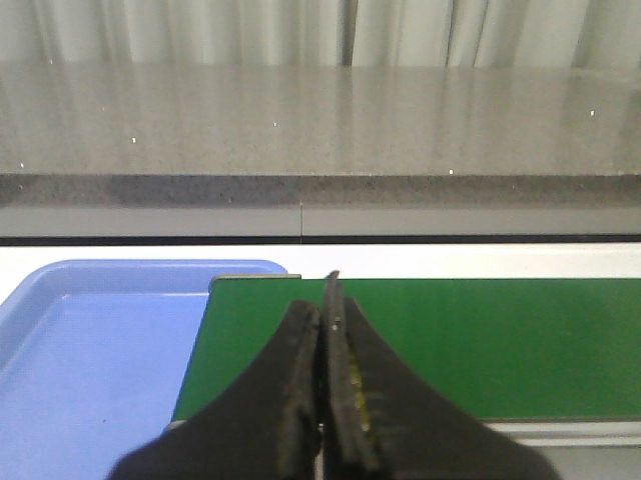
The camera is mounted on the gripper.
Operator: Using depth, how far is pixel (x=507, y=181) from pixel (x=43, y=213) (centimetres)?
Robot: 54.2
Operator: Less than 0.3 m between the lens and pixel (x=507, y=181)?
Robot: no
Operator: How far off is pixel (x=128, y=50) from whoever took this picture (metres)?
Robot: 1.066
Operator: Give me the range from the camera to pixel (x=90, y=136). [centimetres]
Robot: 66.7
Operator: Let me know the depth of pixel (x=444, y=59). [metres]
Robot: 1.100
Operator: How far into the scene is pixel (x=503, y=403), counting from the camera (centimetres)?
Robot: 31.0
